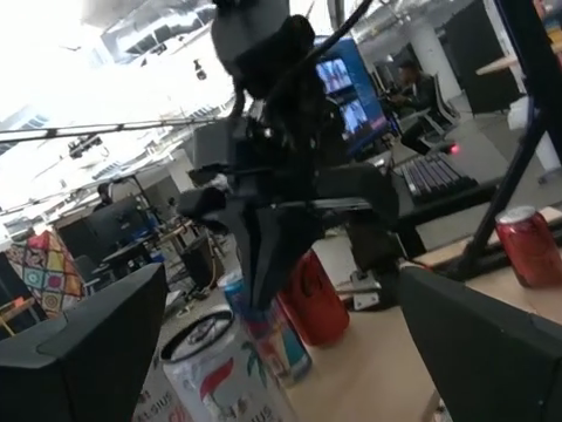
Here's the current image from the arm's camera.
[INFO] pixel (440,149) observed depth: 56 inches
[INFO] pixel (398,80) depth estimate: 180 inches
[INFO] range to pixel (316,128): 13 inches
